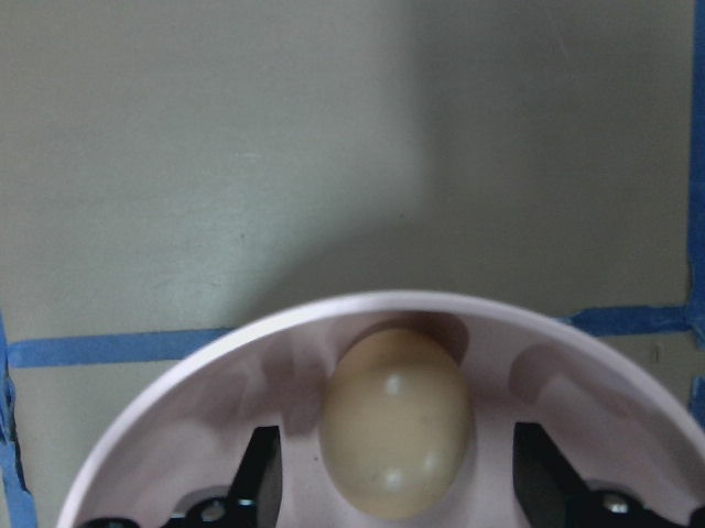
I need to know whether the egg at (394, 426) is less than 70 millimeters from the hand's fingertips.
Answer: Yes.
